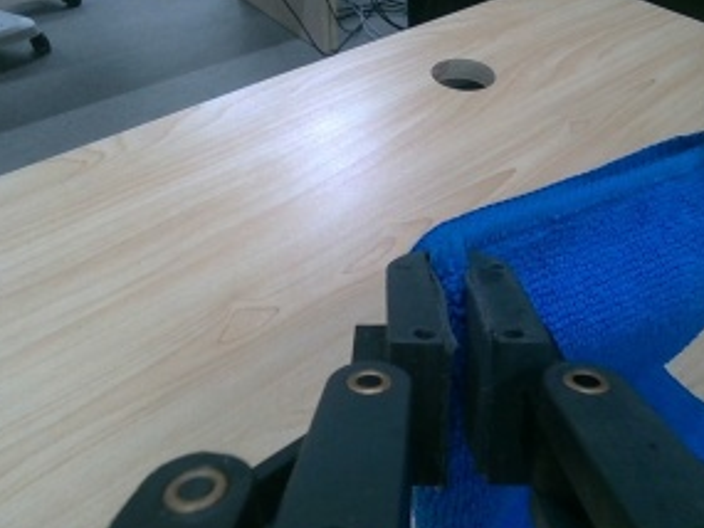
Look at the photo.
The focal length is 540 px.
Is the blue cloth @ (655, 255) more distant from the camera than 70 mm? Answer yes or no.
Yes
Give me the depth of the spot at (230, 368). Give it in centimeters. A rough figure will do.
Roughly 24 cm
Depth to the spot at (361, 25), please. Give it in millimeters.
Roughly 1731 mm
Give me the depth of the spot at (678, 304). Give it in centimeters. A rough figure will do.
Roughly 12 cm
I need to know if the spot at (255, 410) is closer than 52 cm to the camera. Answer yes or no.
Yes
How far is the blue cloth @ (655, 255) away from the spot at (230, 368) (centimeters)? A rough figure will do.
Roughly 17 cm
